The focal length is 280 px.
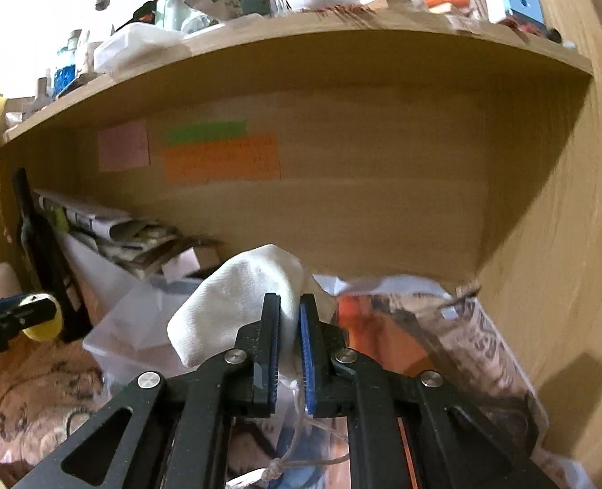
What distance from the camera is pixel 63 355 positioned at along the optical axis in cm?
27.4

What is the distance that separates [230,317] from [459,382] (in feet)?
0.954

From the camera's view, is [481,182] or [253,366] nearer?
[253,366]

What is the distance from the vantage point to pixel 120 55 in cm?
13.3

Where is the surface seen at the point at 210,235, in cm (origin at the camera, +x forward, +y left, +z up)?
(44.6, 15.2, 1.5)

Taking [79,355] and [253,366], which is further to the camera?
[79,355]

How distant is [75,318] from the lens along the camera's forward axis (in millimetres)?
319

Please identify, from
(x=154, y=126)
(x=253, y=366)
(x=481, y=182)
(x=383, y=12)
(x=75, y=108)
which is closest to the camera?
(x=253, y=366)

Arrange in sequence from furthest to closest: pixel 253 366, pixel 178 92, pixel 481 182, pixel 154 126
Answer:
pixel 154 126 > pixel 481 182 > pixel 178 92 > pixel 253 366

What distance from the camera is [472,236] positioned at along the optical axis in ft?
1.191

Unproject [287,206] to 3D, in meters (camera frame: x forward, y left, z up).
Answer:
(0.404, 0.019, 0.056)

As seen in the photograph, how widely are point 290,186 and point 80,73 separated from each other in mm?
323

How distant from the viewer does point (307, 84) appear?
0.313 metres

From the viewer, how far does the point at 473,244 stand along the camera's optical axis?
0.367 metres

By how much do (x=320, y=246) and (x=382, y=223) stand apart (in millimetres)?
100

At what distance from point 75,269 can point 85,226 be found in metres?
0.070

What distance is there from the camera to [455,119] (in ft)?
1.000

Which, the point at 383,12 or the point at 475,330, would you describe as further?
the point at 475,330

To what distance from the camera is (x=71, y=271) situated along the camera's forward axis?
32.0 cm

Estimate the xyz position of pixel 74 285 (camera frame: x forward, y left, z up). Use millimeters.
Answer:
(327, 360, -69)

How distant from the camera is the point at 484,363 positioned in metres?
0.277

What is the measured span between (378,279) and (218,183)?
291 millimetres
